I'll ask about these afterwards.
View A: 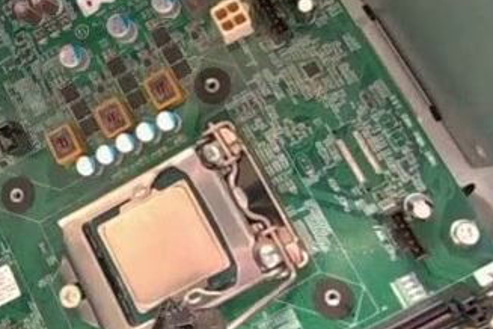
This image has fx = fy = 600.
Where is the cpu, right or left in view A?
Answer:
Left.
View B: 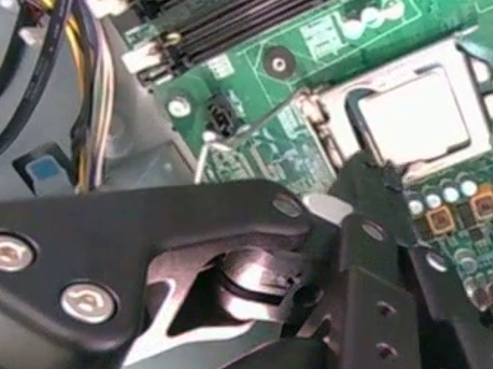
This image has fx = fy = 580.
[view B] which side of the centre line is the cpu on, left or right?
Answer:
Right.
